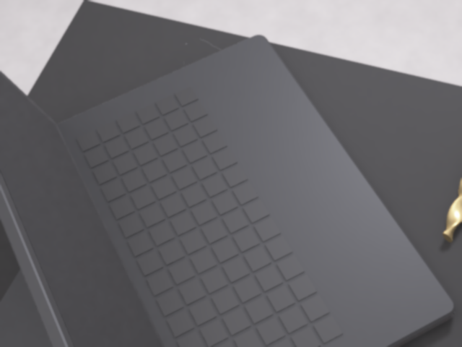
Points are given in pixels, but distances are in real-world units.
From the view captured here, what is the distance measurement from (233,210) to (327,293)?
0.340 feet

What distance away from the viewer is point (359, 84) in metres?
0.737

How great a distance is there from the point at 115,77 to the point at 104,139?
8.1 cm

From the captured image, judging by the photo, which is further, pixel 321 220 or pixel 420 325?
pixel 321 220

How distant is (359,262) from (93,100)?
0.951 ft

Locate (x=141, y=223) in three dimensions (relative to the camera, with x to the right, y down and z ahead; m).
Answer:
(-0.073, 0.041, 0.664)

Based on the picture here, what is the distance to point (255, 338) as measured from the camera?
0.606 meters

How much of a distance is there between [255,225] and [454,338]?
0.571 feet

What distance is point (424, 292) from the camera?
0.615m

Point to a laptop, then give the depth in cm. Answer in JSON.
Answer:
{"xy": [206, 218], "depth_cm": 66.1}

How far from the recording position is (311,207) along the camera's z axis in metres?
0.660

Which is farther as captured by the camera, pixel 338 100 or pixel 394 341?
pixel 338 100

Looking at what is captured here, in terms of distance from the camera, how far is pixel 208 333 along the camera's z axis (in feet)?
2.003

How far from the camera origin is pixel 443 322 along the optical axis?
0.611 m

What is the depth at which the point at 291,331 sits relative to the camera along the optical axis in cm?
60.6

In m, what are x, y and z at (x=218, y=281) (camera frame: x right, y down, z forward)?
(-0.010, 0.084, 0.632)

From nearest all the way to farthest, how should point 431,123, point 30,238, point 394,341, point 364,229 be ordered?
point 30,238 < point 394,341 < point 364,229 < point 431,123

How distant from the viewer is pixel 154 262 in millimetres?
645
